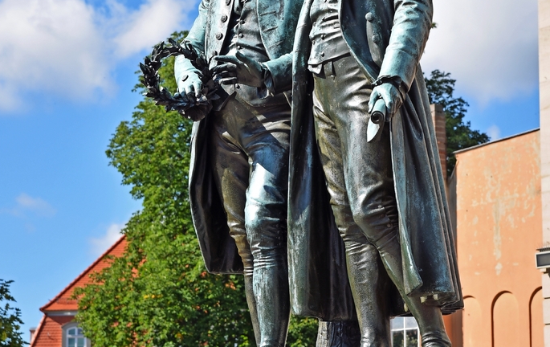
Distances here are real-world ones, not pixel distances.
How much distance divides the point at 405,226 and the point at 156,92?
164 cm

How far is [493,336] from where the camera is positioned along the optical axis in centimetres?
3254

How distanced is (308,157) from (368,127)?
22.5 inches

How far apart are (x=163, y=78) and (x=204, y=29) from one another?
2551 cm

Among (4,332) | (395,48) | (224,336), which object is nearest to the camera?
(395,48)

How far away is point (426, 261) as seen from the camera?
6.22 meters

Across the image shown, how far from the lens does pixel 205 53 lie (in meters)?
7.47

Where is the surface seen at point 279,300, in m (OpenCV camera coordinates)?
(0.02, 0.70, 6.79)

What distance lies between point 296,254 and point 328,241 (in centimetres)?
25

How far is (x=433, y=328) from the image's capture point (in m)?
6.29

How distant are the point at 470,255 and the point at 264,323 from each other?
2723cm

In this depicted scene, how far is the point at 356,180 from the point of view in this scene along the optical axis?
640 centimetres

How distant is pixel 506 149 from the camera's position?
3244 cm

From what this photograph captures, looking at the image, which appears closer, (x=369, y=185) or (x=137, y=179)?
(x=369, y=185)

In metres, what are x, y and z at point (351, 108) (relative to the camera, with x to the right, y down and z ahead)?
(0.40, -0.35, 6.53)

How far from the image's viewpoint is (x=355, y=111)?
21.3 feet

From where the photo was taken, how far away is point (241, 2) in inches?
285

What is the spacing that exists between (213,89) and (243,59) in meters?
0.35

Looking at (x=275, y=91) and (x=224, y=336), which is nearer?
(x=275, y=91)

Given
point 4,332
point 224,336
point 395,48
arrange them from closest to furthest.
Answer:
point 395,48, point 4,332, point 224,336

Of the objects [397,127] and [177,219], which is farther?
[177,219]

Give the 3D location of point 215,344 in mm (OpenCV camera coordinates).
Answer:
(-1469, 4217, 30511)

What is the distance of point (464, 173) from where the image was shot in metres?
33.7
